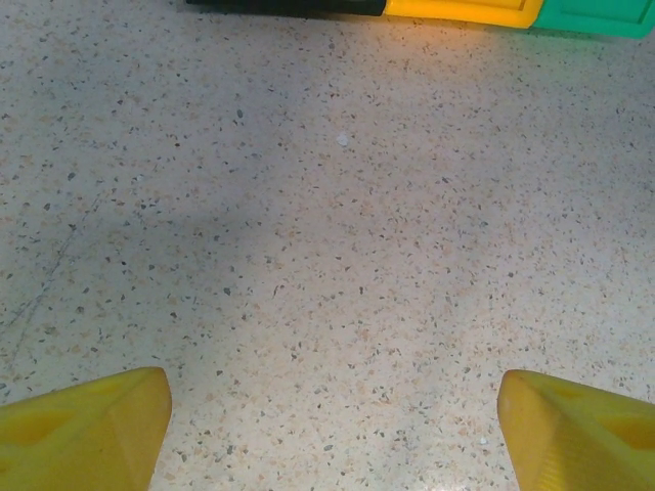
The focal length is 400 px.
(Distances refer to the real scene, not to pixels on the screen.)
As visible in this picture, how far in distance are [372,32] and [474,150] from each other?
111mm

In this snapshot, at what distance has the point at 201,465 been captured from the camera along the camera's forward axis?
179 millimetres

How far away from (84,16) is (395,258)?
0.226 metres

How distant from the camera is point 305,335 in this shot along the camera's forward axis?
20.9cm

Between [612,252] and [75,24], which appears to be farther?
[612,252]

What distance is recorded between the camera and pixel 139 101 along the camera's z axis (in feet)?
0.719

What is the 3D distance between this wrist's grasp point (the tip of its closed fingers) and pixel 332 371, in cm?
11.8

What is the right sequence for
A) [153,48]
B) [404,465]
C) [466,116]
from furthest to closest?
[466,116]
[153,48]
[404,465]

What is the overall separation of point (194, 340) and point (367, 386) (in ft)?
0.302

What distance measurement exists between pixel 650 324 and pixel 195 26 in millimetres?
364

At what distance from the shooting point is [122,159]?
208mm

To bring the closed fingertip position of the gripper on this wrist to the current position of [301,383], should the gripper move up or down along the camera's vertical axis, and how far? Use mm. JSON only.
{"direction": "down", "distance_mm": 36}

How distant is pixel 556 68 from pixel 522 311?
0.214 meters

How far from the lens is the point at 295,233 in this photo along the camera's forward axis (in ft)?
0.731

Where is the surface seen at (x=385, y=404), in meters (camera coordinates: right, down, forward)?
(0.031, 0.084, 0.210)

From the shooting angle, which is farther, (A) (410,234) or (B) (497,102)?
(B) (497,102)

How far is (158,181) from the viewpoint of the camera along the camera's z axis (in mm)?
210

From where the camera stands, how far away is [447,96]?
28.4 cm

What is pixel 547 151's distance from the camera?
297mm

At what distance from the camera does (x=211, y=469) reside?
0.180 meters

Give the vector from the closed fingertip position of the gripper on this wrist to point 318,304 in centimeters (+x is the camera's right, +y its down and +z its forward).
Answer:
(-0.6, -0.2, 12.2)

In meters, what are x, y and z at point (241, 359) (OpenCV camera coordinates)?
(-0.043, 0.057, 0.196)

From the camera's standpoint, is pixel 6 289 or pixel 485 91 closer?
pixel 6 289

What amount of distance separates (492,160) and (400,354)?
0.154 m

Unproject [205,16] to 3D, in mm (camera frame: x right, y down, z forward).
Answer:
(-76, -142, 246)

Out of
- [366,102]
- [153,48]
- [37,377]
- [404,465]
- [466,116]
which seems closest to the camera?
[37,377]

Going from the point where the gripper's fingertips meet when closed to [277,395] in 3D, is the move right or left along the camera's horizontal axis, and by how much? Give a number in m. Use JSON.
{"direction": "left", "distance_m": 0.026}
